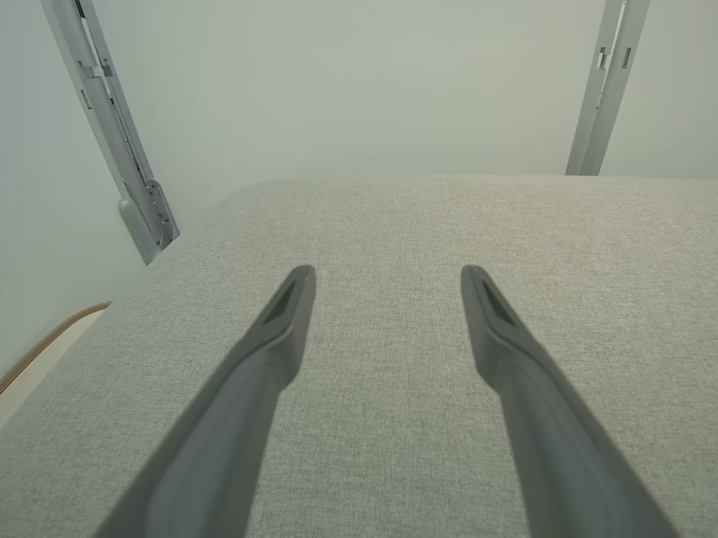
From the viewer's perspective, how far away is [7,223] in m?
0.527

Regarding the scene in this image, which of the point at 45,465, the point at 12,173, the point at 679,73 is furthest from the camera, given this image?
the point at 679,73

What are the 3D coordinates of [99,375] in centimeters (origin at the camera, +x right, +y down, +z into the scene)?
(-18.3, 7.6, 26.3)

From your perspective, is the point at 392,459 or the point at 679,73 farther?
the point at 679,73

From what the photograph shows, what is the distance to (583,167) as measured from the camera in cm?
74.6

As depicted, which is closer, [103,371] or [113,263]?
[103,371]

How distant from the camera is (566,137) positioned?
714mm

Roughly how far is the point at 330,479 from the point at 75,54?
0.842 meters

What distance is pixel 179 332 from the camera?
0.286 m

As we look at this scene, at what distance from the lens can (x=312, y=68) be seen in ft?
2.319

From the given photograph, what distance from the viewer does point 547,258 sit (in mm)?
309

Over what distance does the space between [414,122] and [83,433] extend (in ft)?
2.337

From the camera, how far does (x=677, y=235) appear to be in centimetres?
32.2

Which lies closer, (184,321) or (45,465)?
(45,465)

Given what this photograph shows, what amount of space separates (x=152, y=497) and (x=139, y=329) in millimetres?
283

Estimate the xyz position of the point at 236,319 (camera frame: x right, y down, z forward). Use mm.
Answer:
(-94, 39, 288)

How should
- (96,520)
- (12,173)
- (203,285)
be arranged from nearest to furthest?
(96,520)
(203,285)
(12,173)

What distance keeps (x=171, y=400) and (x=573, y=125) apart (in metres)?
0.813

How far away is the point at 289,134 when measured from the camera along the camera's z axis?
790 millimetres

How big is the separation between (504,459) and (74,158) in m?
0.809

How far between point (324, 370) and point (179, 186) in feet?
2.725

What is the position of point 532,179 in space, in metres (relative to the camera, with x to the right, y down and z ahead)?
(0.230, -0.119, 0.466)

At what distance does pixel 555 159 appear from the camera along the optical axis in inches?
29.28
